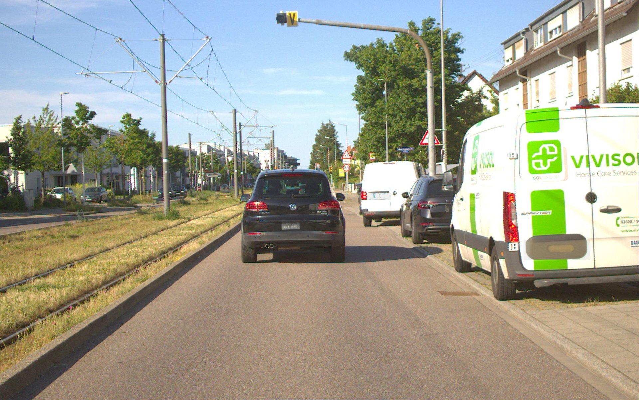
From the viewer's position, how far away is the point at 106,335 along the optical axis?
1099 centimetres

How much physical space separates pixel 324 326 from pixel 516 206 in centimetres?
276

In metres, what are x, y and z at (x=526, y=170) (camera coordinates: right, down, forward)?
(2.35, -0.28, 12.85)

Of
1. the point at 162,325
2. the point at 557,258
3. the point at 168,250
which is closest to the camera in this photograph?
the point at 162,325

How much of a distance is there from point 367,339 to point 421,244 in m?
13.7

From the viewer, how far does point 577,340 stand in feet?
34.6

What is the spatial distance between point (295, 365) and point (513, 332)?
2858 mm

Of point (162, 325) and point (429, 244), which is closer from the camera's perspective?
point (162, 325)

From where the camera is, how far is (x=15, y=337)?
37.4 feet

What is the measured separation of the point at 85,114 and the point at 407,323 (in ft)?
211

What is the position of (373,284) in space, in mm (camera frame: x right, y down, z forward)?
(806, 1250, 16320)

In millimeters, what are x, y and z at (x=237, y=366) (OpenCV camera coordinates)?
(-653, 1385, 9338)

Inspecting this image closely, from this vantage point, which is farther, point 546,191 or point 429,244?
point 429,244

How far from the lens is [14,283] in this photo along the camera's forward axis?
17.3m

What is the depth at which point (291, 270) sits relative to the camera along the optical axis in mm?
18472

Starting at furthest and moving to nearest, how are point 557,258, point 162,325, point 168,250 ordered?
point 168,250 → point 557,258 → point 162,325

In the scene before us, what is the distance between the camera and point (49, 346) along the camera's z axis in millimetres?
10345

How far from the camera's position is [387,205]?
34290mm

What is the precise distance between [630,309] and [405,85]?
2683 inches

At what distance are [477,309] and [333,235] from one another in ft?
18.8

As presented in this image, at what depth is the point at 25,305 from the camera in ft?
46.0

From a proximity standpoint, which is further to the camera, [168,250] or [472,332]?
[168,250]

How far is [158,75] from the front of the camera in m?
44.5
